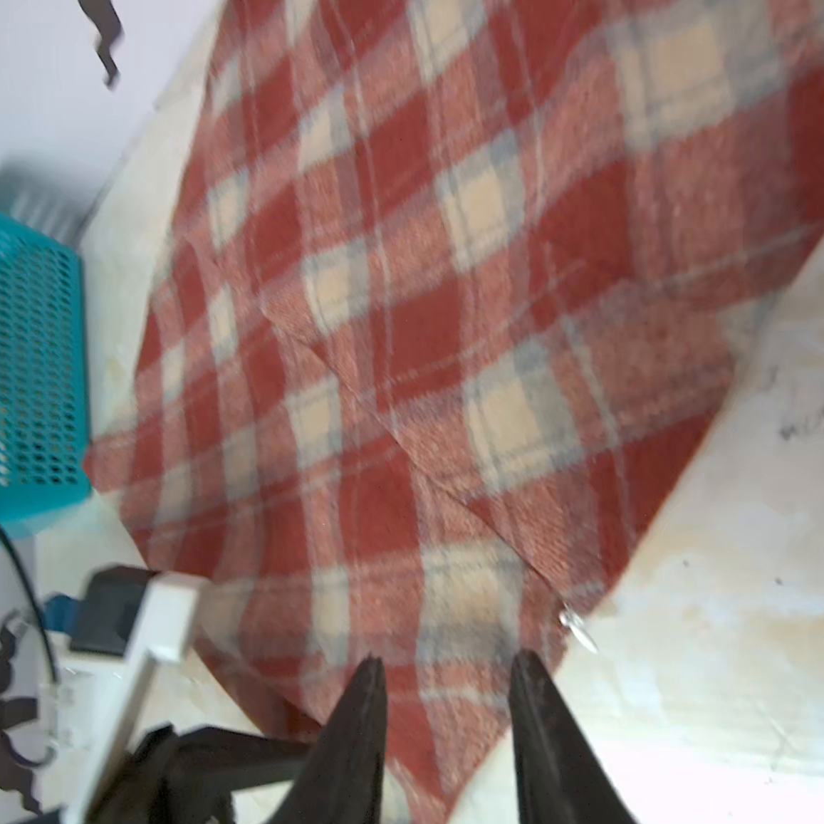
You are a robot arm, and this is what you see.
### Compute the displacement from the fingertips to the cloth at (410, 332) in the end-effector frame. Answer in inches. No need to be exact. Format: JSON Use signs: + is right and up and forward.
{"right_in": -1, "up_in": 1, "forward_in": 7}

